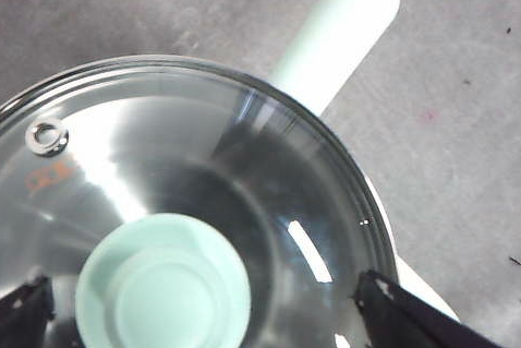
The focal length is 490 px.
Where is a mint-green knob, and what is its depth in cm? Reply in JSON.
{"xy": [164, 303], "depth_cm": 11.6}
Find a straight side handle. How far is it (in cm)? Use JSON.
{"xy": [335, 38], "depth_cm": 20.2}
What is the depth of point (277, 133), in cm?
16.7
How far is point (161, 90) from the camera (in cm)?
16.4
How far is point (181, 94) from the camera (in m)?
0.165
